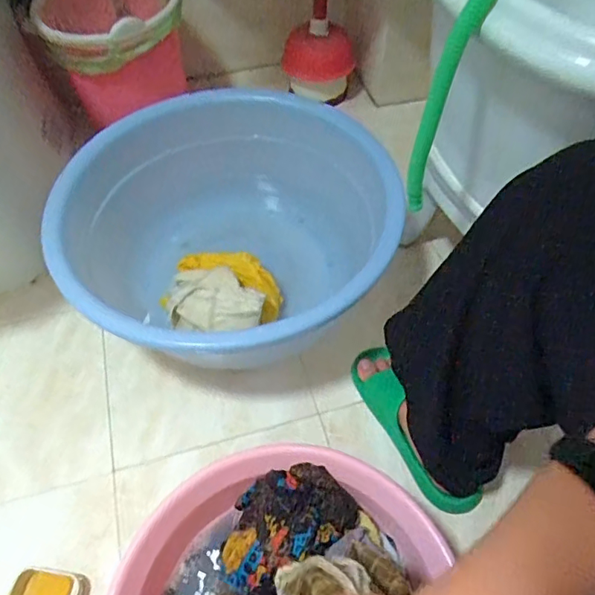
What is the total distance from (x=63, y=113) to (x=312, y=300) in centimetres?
63.2

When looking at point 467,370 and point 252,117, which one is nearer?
point 467,370

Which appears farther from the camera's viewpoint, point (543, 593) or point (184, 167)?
point (184, 167)

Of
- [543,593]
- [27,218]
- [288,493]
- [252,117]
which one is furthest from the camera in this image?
[27,218]

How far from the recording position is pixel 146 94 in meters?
0.943

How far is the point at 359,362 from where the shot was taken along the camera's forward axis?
2.509ft

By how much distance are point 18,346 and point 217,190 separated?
43.1cm

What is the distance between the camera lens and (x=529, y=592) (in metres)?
0.301

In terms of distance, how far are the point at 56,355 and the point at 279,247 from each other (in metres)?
0.429

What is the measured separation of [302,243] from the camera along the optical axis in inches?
37.20

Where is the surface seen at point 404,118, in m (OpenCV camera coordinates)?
(0.250, -0.417, 1.181)

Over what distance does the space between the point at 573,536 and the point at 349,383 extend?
49.6 cm

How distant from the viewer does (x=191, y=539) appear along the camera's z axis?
2.054 feet

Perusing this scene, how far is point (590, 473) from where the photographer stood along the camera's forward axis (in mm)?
326

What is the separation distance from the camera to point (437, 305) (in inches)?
23.90

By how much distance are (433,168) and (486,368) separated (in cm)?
29.7

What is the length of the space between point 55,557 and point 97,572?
62 millimetres

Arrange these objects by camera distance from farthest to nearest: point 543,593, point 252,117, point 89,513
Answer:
point 252,117, point 89,513, point 543,593

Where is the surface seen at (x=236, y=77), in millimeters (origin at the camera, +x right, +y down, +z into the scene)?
(-150, -537, 1238)

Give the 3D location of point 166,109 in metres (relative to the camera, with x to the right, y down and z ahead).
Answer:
(-0.217, -0.311, 0.839)

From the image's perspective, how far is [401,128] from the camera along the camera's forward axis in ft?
3.964

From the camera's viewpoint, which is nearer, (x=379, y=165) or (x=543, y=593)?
(x=543, y=593)

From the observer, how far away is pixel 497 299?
1.815 feet
